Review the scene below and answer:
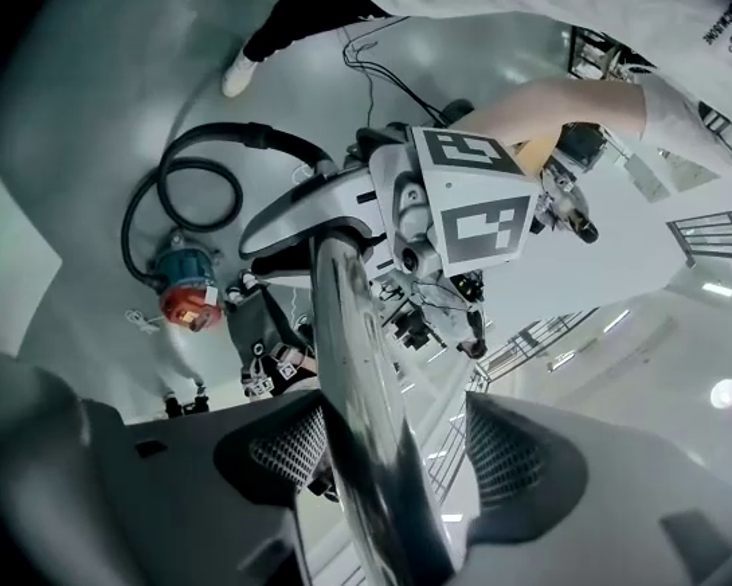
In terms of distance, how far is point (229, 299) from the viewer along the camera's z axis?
143.7cm

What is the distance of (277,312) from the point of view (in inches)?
53.98

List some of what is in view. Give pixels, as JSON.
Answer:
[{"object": "hose coil", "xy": [177, 202]}, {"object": "cleaner", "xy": [186, 288]}, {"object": "tube", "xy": [357, 389]}]

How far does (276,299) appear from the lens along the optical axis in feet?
6.368

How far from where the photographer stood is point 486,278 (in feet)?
12.331

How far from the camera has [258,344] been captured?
110.7 centimetres

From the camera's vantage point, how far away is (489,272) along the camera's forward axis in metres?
3.672

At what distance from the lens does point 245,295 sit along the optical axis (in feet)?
4.883
